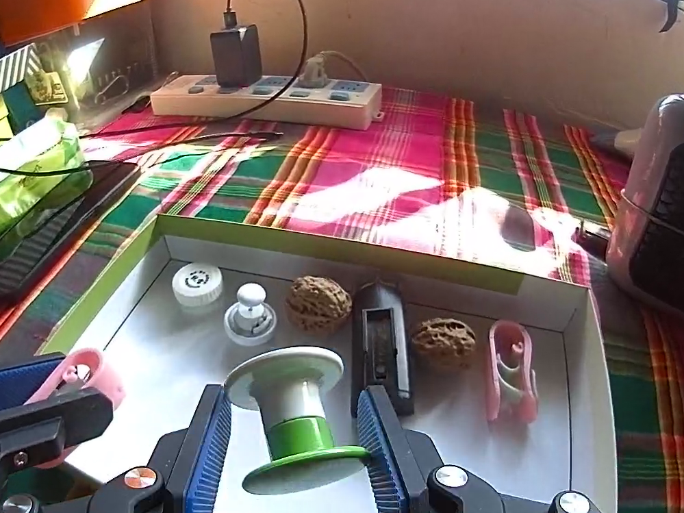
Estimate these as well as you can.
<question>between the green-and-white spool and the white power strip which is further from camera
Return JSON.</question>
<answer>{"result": "white power strip"}</answer>
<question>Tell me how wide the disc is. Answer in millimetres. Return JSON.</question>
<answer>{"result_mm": 25}</answer>
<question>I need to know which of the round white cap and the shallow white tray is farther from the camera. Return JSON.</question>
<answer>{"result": "round white cap"}</answer>
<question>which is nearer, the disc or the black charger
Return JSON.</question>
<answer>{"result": "disc"}</answer>
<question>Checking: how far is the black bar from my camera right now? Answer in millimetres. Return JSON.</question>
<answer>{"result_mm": 175}</answer>
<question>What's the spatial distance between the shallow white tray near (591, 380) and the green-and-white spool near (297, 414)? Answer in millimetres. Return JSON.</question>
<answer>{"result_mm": 139}</answer>
